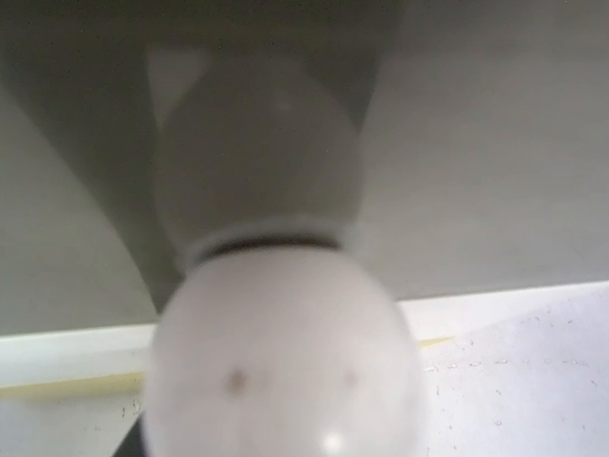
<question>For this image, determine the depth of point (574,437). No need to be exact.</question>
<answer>The distance between the camera and point (574,437) comes out to 24 centimeters.</answer>
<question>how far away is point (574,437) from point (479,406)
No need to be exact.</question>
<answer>The distance from point (479,406) to point (574,437) is 5 centimeters.</answer>
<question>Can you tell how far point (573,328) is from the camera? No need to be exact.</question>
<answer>Along the camera's viewing axis, point (573,328) is 27 centimeters out.</answer>
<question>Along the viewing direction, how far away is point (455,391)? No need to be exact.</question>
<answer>Relative to the camera, point (455,391) sits at a depth of 23 centimeters.</answer>
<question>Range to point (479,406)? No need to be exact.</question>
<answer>The distance from the camera to point (479,406) is 23 centimeters.</answer>
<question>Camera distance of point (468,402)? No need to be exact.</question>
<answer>From the viewpoint of this photo, point (468,402) is 23 centimeters away.</answer>
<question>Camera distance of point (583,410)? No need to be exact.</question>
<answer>The distance between the camera and point (583,410) comes out to 25 centimeters.</answer>
